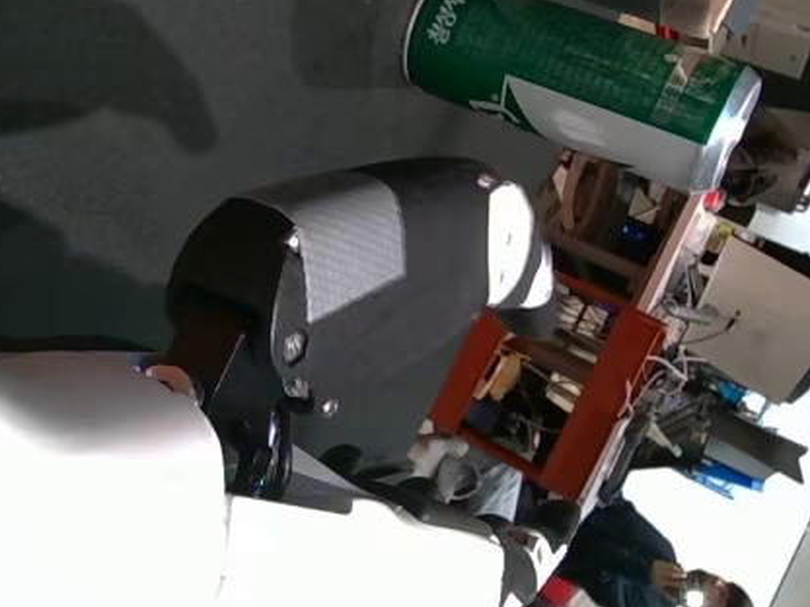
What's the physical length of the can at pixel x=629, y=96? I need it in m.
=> around 0.129m
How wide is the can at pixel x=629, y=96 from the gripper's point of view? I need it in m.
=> around 0.047m
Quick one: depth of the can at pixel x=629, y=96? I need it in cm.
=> around 26.7cm
